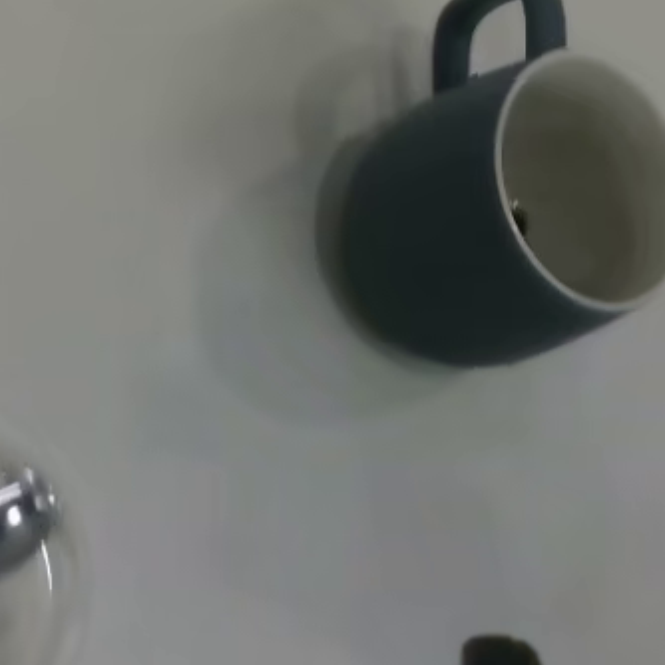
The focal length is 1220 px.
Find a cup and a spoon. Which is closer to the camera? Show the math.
Cup: pixel (560, 235), depth ≈ 42.1 cm
Spoon: pixel (2, 518), depth ≈ 35.7 cm
Compare the depths: 35.7 < 42.1
Closer to the camera: spoon
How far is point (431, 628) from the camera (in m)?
0.434
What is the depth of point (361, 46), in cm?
44.3
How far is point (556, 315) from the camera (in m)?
0.365
